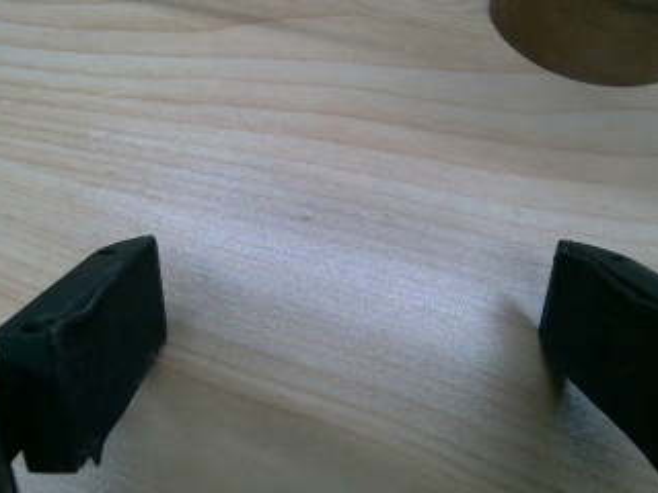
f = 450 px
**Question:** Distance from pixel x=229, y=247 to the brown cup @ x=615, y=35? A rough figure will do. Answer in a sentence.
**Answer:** A straight line from the brown cup @ x=615, y=35 to pixel x=229, y=247 would be 117 mm long.

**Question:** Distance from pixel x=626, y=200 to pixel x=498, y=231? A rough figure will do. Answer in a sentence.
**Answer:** A straight line from pixel x=498, y=231 to pixel x=626, y=200 would be 36 mm long.

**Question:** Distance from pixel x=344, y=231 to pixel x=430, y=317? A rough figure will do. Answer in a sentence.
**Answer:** A straight line from pixel x=430, y=317 to pixel x=344, y=231 would be 29 mm long.

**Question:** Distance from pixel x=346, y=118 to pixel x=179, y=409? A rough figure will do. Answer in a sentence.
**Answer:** A straight line from pixel x=179, y=409 to pixel x=346, y=118 would be 87 mm long.

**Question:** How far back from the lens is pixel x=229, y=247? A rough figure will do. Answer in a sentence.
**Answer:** The depth of pixel x=229, y=247 is 108 mm.

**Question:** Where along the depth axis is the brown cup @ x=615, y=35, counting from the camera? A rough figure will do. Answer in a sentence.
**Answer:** Seen from the camera, the brown cup @ x=615, y=35 lies at a depth of 122 mm.

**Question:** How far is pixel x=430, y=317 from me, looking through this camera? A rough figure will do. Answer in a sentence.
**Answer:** The distance between the camera and pixel x=430, y=317 comes out to 102 mm.

